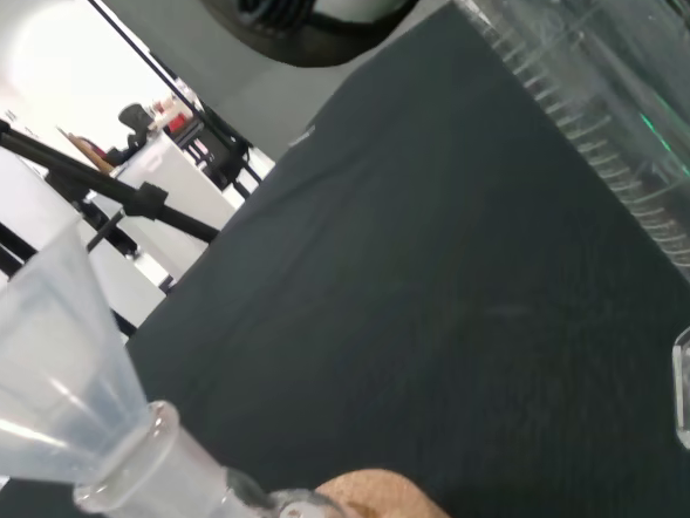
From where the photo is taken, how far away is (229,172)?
11.804ft

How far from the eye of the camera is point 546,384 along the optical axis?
0.227 metres

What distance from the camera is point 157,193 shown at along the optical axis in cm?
79.9

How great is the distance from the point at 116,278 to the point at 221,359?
2.200 m

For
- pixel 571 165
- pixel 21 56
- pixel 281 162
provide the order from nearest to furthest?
1. pixel 571 165
2. pixel 281 162
3. pixel 21 56

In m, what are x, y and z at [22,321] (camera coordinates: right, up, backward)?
(-0.060, -0.012, -0.133)

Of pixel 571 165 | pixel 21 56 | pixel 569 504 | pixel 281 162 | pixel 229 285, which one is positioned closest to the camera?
pixel 569 504

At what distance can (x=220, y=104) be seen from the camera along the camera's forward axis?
226.0 centimetres

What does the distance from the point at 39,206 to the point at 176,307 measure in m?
2.064

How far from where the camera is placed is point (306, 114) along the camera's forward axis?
214.8cm

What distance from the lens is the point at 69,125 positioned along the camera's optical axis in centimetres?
762.0

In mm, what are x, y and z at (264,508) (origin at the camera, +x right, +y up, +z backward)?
(-19, -58, -168)

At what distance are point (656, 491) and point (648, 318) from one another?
0.062 m

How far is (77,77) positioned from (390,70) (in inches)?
294.34

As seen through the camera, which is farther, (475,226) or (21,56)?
(21,56)

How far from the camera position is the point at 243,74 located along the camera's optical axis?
7.029ft

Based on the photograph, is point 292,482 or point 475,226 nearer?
point 292,482

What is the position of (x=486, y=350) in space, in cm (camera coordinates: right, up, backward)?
(5.2, -3.4, -26.4)

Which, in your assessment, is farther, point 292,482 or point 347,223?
point 347,223

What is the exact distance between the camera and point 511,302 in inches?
10.88

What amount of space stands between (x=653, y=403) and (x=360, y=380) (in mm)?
142

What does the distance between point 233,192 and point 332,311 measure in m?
3.655

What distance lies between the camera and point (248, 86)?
2165mm
